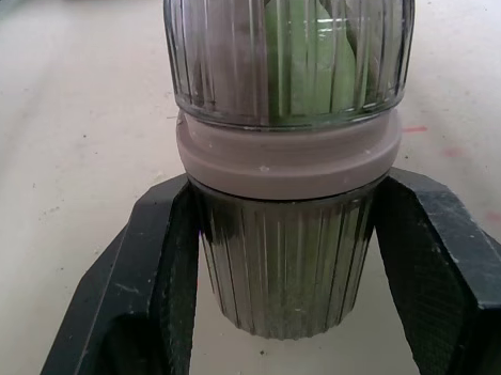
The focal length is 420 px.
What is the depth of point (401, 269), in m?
0.078
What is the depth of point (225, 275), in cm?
9.4
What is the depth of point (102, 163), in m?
0.199
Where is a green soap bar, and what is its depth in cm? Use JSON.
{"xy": [299, 75], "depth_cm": 6.5}
